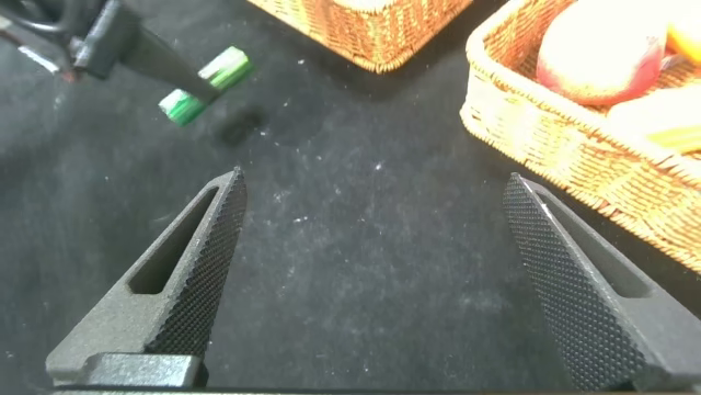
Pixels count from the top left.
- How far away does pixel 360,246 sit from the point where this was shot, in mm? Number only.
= 256
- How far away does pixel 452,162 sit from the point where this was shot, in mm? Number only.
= 273
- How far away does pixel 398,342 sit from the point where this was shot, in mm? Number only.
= 220
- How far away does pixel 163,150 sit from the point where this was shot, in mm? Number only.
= 345
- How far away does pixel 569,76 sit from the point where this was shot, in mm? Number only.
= 240
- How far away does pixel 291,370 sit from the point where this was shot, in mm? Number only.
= 225
